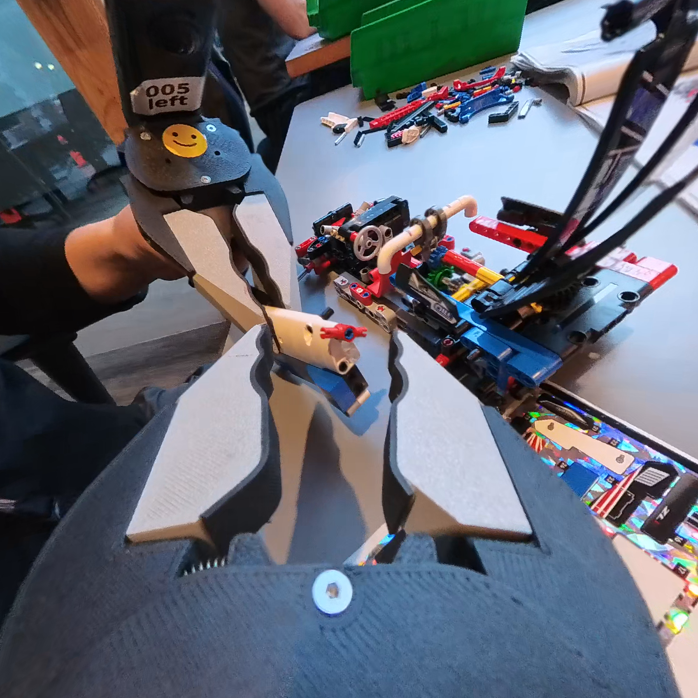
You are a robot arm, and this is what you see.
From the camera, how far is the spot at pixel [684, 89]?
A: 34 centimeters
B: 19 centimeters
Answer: A: 34 centimeters
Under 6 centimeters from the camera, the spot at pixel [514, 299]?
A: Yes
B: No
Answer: B: No
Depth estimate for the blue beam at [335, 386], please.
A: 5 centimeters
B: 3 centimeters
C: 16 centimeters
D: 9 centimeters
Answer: C: 16 centimeters
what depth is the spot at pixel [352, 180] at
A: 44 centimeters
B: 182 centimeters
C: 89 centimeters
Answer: A: 44 centimeters
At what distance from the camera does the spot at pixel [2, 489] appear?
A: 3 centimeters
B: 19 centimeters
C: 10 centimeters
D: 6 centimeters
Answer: B: 19 centimeters
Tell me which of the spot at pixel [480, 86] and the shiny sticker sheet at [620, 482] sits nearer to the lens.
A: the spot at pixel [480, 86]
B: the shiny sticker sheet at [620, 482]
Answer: B: the shiny sticker sheet at [620, 482]
